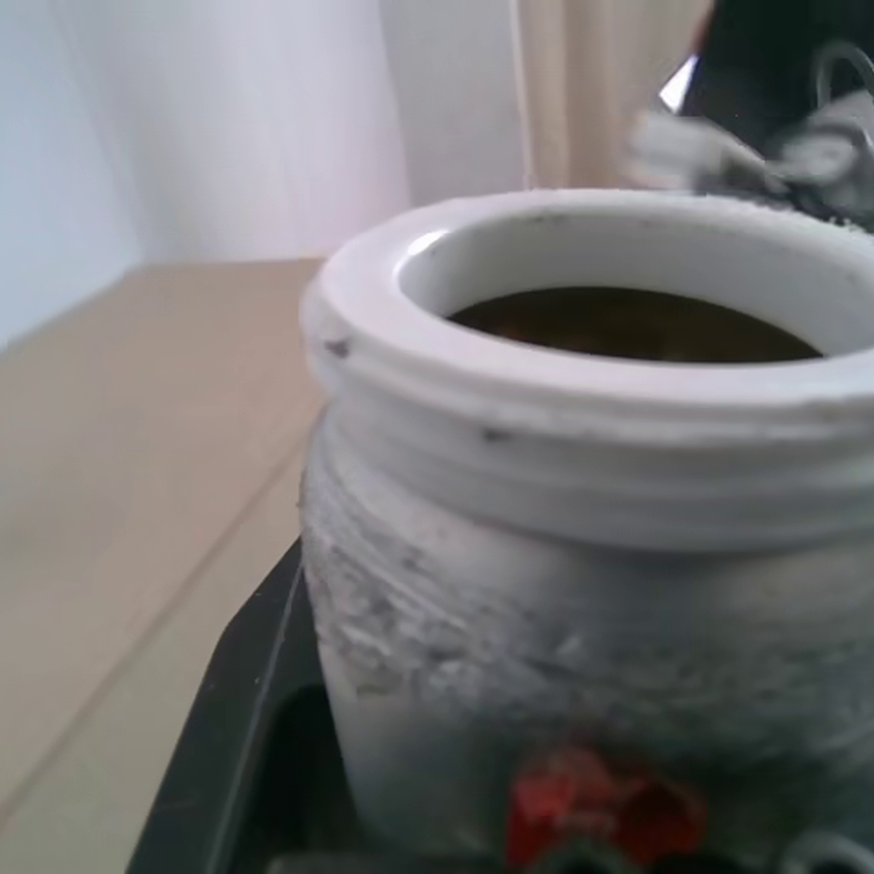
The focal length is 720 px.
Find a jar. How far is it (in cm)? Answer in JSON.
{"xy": [694, 569], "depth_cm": 5.1}
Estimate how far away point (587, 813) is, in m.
0.055
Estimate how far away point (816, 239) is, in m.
0.060
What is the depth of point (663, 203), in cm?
6.3
